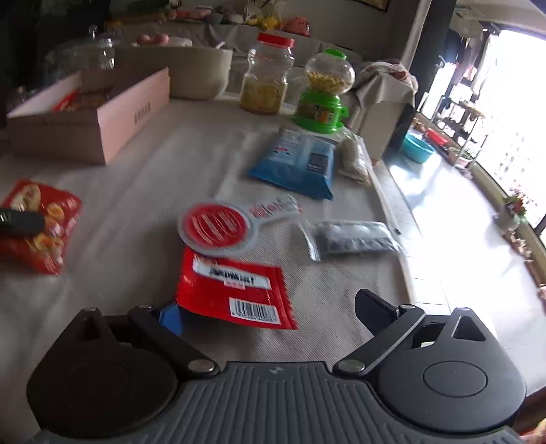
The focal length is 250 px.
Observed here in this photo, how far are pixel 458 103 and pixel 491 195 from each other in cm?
130.2

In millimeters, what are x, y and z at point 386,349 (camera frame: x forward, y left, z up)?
(61, -31, -33)

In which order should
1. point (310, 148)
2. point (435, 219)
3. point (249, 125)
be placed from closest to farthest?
point (310, 148), point (249, 125), point (435, 219)

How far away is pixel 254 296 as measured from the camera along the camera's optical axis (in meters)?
0.151

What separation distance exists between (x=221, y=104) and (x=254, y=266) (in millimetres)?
356

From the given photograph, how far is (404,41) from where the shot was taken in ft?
4.333

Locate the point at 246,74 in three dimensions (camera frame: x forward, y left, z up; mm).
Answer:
(386, 53, 274)

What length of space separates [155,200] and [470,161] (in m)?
3.385

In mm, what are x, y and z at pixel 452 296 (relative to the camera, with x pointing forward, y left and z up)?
(934, -805, -302)

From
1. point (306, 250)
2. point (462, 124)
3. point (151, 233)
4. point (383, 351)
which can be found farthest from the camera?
point (462, 124)

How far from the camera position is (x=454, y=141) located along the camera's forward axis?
2.627m

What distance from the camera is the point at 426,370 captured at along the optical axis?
0.048 meters

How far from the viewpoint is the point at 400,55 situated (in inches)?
55.14

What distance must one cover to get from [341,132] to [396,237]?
274 mm

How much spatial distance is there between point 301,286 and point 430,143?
3548 millimetres

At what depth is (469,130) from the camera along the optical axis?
2.243 metres

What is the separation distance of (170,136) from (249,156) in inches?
4.43

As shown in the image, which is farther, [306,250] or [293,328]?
[306,250]

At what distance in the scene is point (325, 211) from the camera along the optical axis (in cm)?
25.2

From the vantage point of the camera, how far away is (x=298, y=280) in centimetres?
18.4

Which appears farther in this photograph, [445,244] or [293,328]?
[445,244]

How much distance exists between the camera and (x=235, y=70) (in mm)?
1276

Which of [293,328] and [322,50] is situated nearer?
[293,328]
